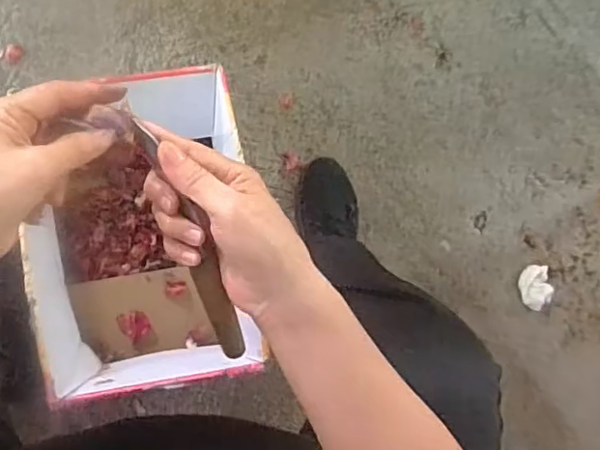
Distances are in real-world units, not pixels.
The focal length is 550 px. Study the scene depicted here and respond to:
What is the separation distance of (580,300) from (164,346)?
65.8 centimetres

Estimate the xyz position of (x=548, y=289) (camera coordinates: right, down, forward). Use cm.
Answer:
(36.3, 9.2, 95.9)

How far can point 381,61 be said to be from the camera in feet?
3.080

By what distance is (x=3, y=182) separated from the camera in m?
0.277

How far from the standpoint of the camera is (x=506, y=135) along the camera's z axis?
995mm

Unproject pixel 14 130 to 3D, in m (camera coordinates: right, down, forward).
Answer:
(-0.167, -0.055, 0.291)

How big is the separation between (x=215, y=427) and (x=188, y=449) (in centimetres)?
3.0

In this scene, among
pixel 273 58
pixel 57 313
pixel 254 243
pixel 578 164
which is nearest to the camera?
pixel 254 243

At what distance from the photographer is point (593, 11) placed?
105.2cm

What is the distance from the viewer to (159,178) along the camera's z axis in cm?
34.5

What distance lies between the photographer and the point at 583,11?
1.044m

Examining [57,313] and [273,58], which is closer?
[57,313]

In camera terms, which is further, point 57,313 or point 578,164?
point 578,164

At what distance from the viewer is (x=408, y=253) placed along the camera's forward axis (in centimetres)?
92.7

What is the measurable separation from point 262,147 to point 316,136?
0.089 metres

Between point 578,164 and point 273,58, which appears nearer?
point 273,58

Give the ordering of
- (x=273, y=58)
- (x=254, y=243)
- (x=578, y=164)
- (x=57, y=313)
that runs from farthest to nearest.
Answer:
(x=578, y=164) → (x=273, y=58) → (x=57, y=313) → (x=254, y=243)

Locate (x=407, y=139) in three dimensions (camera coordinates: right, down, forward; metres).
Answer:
(0.162, -0.143, 0.941)

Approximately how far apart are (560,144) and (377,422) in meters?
0.808

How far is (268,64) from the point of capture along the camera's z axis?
88.9 centimetres

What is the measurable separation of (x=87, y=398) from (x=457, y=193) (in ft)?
2.126

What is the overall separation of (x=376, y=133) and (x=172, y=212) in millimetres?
630

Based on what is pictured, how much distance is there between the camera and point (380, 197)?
921 mm
